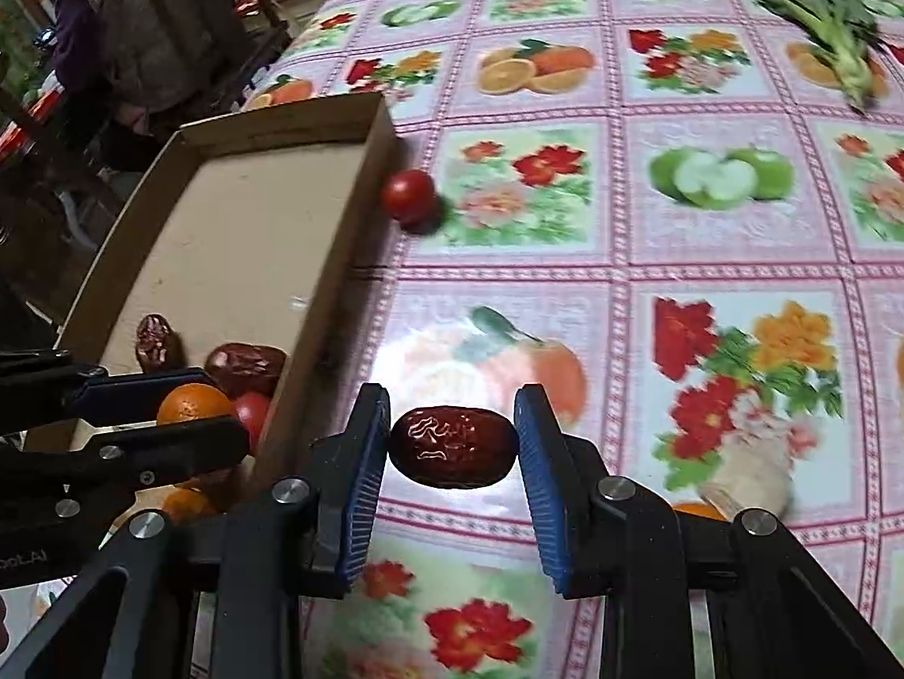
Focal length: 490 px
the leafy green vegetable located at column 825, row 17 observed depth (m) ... 0.253
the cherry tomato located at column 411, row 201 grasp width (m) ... 0.030
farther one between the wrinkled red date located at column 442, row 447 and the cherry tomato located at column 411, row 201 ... cherry tomato
